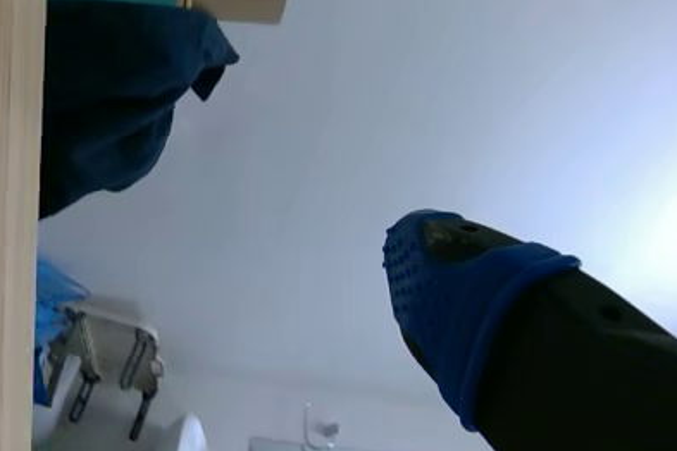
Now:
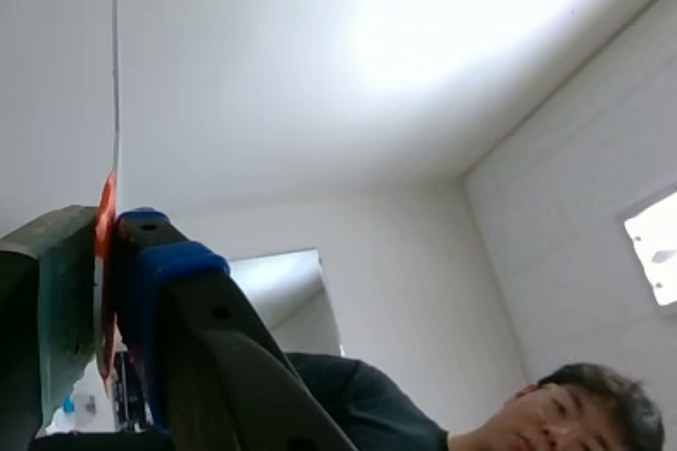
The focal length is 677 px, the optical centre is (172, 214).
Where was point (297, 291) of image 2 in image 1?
out of view
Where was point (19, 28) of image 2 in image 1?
[242, 174]
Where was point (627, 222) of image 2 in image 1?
out of view
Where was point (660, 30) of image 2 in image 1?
out of view
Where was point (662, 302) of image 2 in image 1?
out of view
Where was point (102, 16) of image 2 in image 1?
[320, 179]
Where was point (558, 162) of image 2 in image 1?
out of view
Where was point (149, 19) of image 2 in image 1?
[364, 191]
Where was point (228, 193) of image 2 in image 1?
[409, 385]
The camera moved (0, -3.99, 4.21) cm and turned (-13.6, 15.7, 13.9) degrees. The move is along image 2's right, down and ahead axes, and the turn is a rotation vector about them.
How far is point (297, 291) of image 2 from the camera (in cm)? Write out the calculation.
Match in image 1: out of view, so can't triangulate
Estimated depth ~ 269.9 cm
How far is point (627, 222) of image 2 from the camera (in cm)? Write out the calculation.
Match in image 1: out of view, so can't triangulate
Estimated depth ~ 182.4 cm
